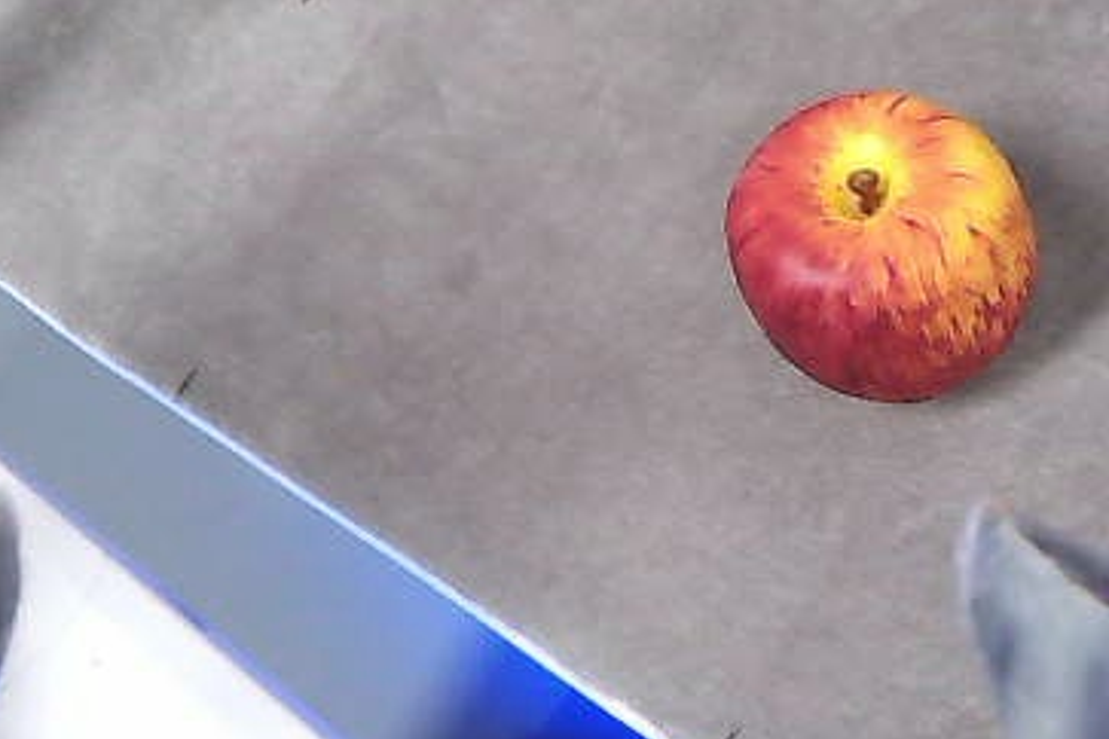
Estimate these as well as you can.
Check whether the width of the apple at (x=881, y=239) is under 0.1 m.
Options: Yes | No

Yes

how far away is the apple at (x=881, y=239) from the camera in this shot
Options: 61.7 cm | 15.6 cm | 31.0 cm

31.0 cm

